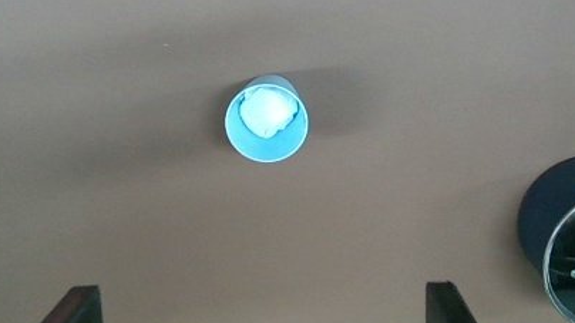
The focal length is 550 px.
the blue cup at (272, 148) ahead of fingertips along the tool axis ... 0.378 meters.
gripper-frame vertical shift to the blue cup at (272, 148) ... Down by 0.041 meters.
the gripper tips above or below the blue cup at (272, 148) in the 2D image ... Below.
